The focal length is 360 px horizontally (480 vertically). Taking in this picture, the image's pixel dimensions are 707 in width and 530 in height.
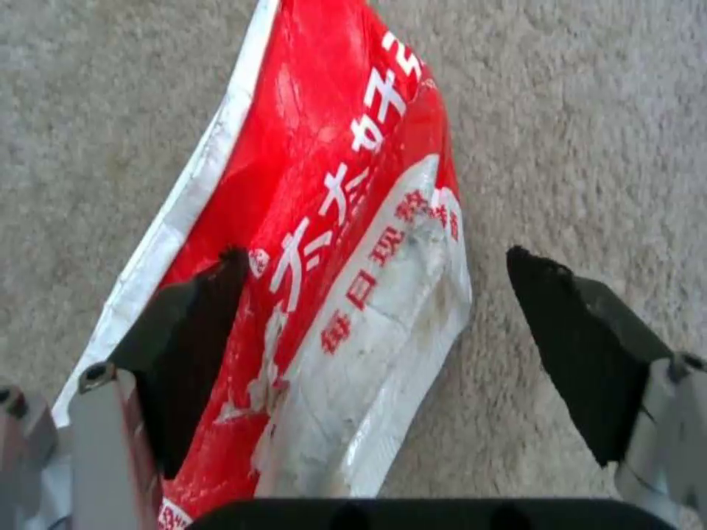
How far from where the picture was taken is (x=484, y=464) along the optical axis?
0.12m

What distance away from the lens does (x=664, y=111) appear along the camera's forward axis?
14.0cm

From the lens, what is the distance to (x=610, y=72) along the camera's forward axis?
138 millimetres

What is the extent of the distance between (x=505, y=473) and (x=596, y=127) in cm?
10.3

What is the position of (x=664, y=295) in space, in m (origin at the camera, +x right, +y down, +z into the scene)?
(0.120, 0.009, 0.138)

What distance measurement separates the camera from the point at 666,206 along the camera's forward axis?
139 mm

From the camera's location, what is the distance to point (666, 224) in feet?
0.46

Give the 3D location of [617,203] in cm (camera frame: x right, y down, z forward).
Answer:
(10.0, -1.8, 13.6)

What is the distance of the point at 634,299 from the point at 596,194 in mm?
33

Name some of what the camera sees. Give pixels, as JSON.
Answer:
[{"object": "red-and-white packet", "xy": [347, 244]}]

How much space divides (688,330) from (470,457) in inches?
3.80

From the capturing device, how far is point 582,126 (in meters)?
0.14

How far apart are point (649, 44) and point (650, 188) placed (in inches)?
1.68

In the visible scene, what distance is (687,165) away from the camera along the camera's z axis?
14.1cm

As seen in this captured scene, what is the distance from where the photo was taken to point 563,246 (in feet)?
0.43
